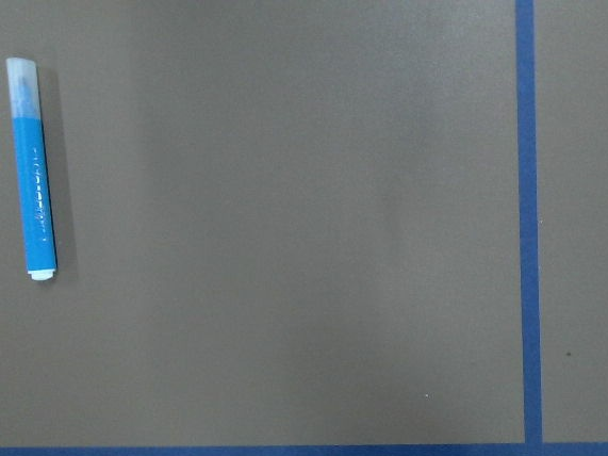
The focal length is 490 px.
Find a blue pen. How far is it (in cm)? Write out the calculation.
Pixel: (32, 172)
Endpoints: (20, 58), (43, 280)
Span in the image = sqrt((43 - 20)^2 + (280 - 58)^2) = 223 px
Real span: about 13.5 cm
Distance from the camera = focal length * real span / span in the image = 490 * 13.5 / 223 = 29.7 cm
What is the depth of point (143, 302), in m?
0.31
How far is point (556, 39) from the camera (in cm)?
27.7
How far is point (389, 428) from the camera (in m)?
0.30
